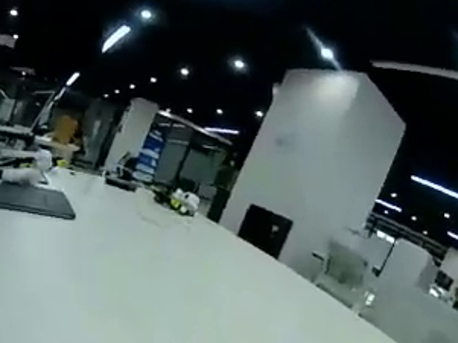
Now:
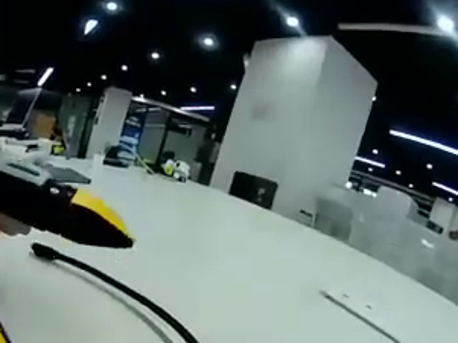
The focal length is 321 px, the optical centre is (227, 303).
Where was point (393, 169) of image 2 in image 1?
[409, 214]
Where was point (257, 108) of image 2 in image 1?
[281, 139]
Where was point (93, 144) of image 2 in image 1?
[113, 152]
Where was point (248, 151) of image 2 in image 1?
[266, 183]
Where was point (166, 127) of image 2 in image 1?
[189, 145]
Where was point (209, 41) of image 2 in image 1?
[239, 64]
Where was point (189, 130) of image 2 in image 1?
[211, 151]
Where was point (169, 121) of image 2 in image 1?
[192, 139]
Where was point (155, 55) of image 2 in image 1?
[185, 71]
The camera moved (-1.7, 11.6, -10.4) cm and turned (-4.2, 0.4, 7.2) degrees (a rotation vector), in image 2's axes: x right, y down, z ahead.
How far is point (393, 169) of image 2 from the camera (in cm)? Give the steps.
Match in image 1: (409, 214)
Lens distortion: too large to triangulate
Depth ≈ 525.6 cm
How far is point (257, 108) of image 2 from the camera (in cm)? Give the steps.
Match in image 1: (281, 139)
Lens distortion: too large to triangulate
Depth ≈ 285.9 cm
